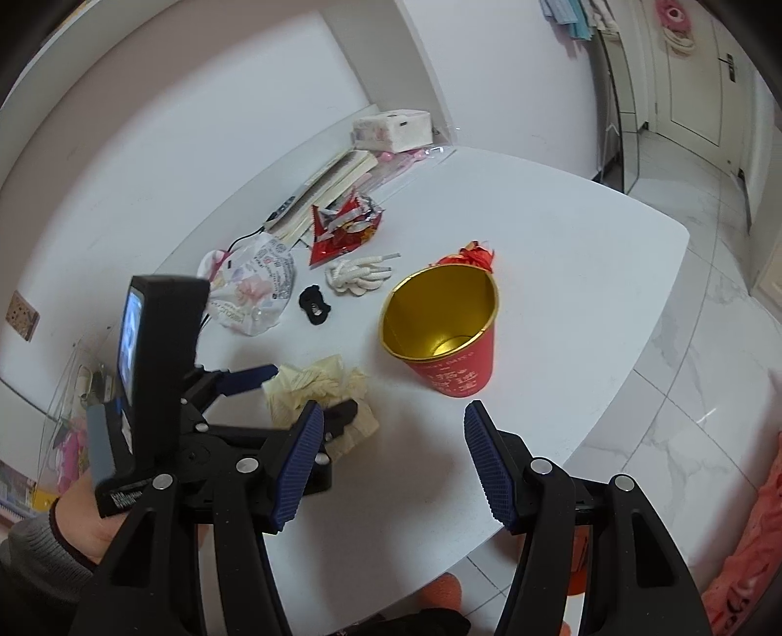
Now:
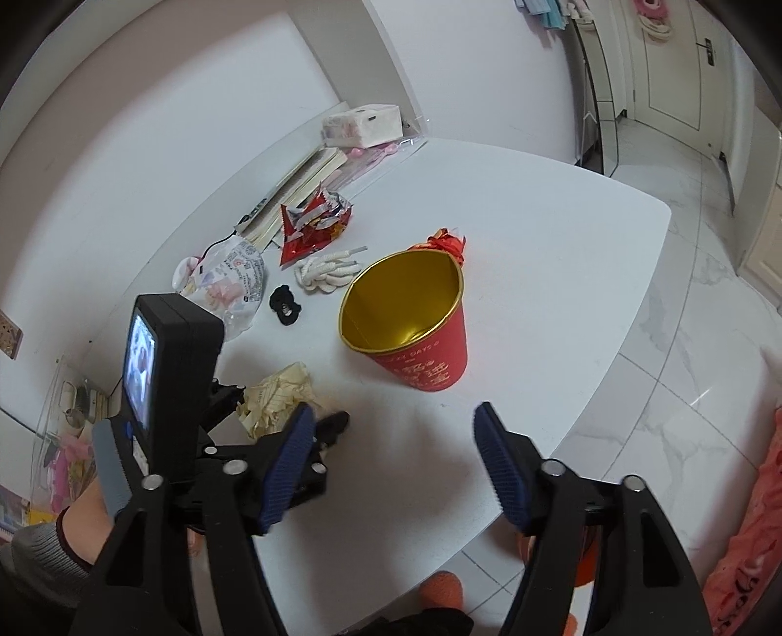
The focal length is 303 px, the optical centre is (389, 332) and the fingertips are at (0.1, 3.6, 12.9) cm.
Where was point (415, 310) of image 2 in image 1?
[451, 321]
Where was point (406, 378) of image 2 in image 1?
[437, 384]
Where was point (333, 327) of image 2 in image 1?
[364, 330]
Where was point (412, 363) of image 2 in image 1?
[446, 371]
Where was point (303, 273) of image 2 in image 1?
[335, 275]
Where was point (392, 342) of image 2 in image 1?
[428, 350]
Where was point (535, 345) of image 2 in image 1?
[556, 359]
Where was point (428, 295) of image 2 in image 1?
[464, 308]
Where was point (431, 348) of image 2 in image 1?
[465, 358]
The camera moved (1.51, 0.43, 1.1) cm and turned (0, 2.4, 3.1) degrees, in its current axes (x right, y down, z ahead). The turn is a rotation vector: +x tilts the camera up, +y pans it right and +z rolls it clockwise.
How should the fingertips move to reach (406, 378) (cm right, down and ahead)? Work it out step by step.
In image 1: (437, 384)
Lens distortion: small
With the camera's turn undone = (437, 384) rotated by (0, -2.4, -3.1) degrees = (427, 381)
Parallax in x = 427 - 406 = 21 px
Pixels from centre = 427 - 389 = 38 px
Depth = (focal length * move right - pixels from centre * move ahead) / parallax = (303 * 1.51 - 38 * 1.1) / 21 = (457.53 - 41.8) / 21 = 415.73 / 21 = 19.8 cm
Right of the camera = (x - centre x) * depth / focal length = (406 - 389) * 19.8 / 303 = 1.1 cm
Down from the camera = (y - centre y) * depth / focal length = (378 - 332) * 19.8 / 303 = 3.0 cm
Offset = (right, down, depth) - fingertips = (1.1, 3.0, 19.8) - (0.1, 3.6, 12.9) = (1.0, -0.6, 6.9) cm
Would closing now pinch that exact spot? no
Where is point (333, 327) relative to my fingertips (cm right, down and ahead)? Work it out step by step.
In image 1: (364, 330)
Lens distortion: small
With the camera's turn undone = (364, 330) rotated by (0, -2.4, -3.1) degrees = (351, 332)
Parallax in x = 351 - 333 = 18 px
Pixels from centre = 351 - 389 = -38 px
Depth = (focal length * move right - pixels from centre * move ahead) / parallax = (303 * 1.51 - (-38) * 1.1) / 18 = (457.53 - (-41.8)) / 18 = 499.33 / 18 = 27.7 cm
Right of the camera = (x - centre x) * depth / focal length = (333 - 389) * 27.7 / 303 = -5.1 cm
Down from the camera = (y - centre y) * depth / focal length = (327 - 332) * 27.7 / 303 = -0.5 cm
Offset = (right, down, depth) - fingertips = (-5.1, -0.5, 27.7) - (0.1, 3.6, 12.9) = (-5.2, -4.1, 14.8) cm
Would closing now pinch that exact spot? no
